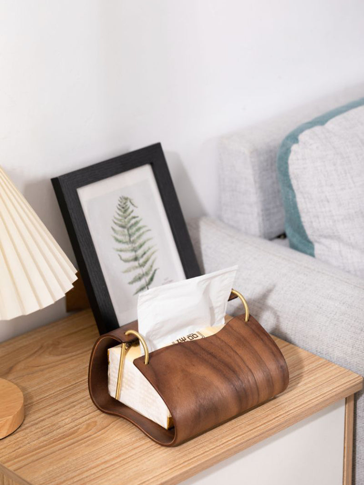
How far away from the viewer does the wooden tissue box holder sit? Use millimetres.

957 mm

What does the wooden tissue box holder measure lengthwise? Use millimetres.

208 mm

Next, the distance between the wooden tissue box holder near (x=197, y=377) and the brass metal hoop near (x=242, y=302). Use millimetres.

148 mm

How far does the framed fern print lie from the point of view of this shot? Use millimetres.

1169 mm

